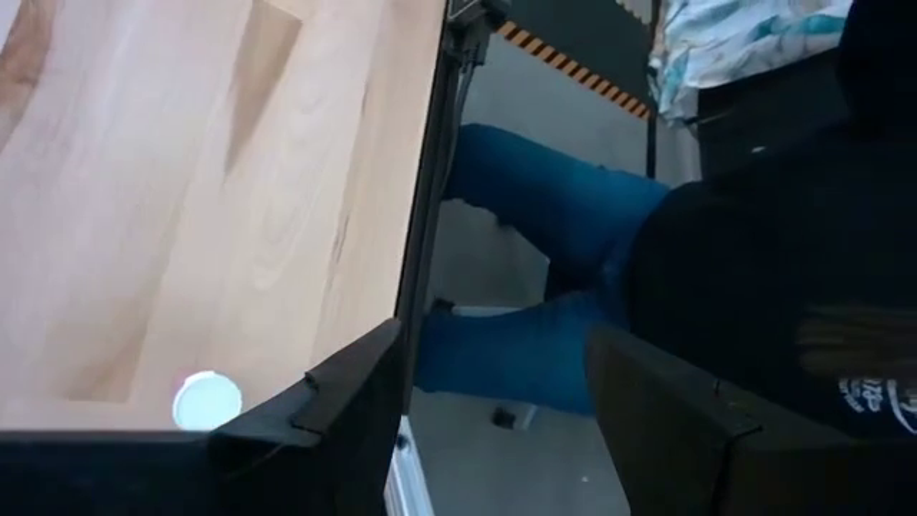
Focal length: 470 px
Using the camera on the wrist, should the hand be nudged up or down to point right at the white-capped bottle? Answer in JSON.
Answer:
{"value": "down"}
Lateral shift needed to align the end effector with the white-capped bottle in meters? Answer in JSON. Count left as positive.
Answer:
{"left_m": 0.125}
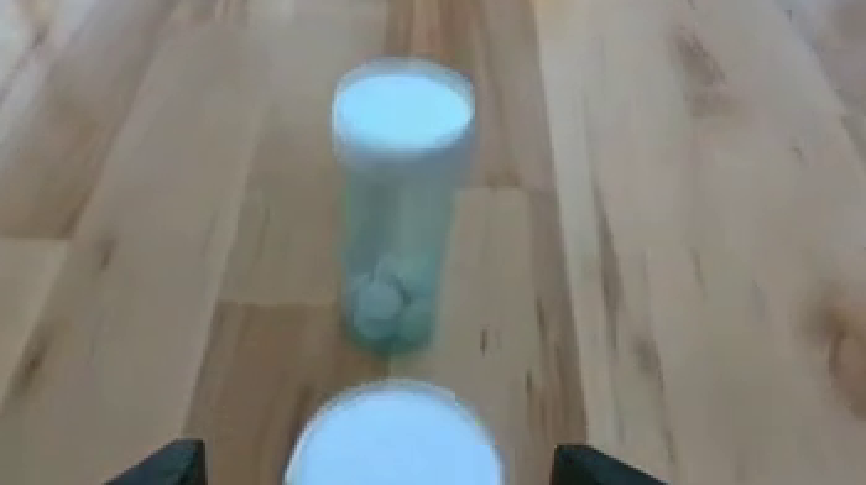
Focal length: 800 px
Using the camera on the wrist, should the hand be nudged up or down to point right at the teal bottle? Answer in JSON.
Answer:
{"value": "up"}
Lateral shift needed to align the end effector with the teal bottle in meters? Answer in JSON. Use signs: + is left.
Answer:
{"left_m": -0.004}
